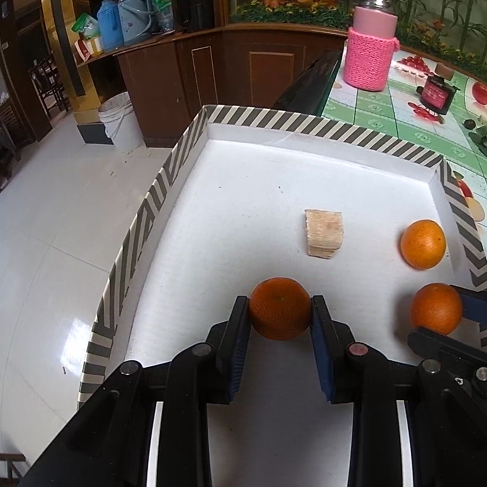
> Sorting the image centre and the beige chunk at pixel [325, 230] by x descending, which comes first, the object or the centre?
the object
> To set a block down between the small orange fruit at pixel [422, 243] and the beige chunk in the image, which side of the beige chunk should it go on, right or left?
right
